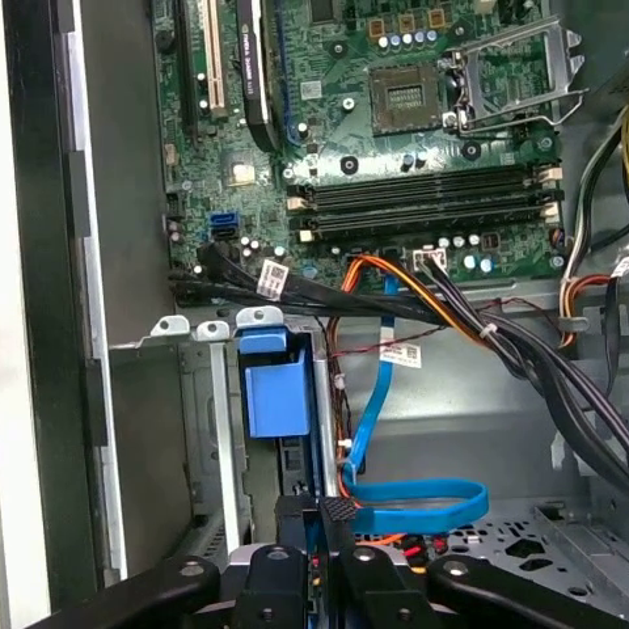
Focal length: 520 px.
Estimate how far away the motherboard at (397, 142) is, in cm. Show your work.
Physical size ≈ 24.9 cm
Endpoints: (163, 142), (558, 142)
Size in pixels = 558 − 163 = 395 px
Depth = focal length × physical size ÷ size in pixels = 520 × 24.9 ÷ 395 = 32.8 cm
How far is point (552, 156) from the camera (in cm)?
31.3
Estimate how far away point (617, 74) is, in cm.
25.9
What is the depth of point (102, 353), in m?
0.188
